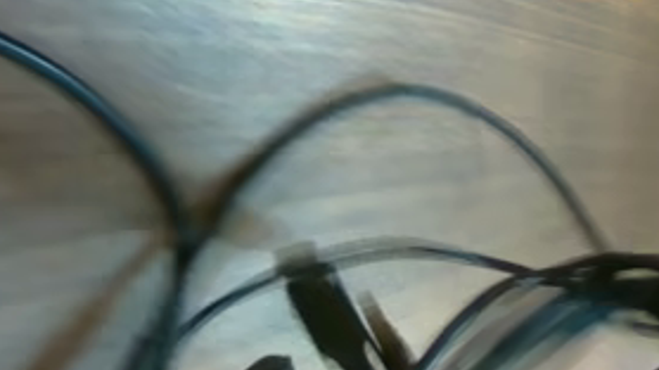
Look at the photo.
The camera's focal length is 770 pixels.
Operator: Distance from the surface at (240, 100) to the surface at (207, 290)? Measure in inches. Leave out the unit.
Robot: 2.1
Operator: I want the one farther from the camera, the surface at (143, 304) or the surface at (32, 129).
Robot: surface at (143, 304)
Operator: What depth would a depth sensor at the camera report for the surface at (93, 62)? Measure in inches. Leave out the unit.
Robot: 6.6
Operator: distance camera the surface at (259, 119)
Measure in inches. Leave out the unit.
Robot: 8.2
